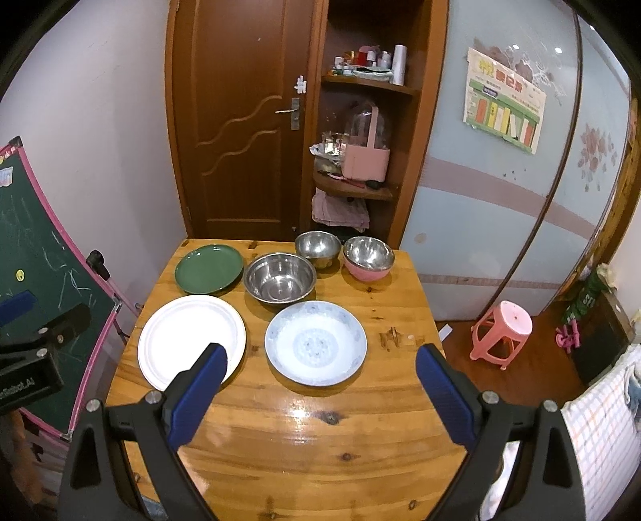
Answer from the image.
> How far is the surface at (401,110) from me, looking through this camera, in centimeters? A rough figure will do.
70cm
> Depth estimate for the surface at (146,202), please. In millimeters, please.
1073mm
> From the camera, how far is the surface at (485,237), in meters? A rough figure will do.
0.93m
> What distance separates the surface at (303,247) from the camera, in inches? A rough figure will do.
23in
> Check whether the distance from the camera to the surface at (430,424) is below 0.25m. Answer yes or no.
no
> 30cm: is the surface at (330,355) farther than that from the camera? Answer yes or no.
yes
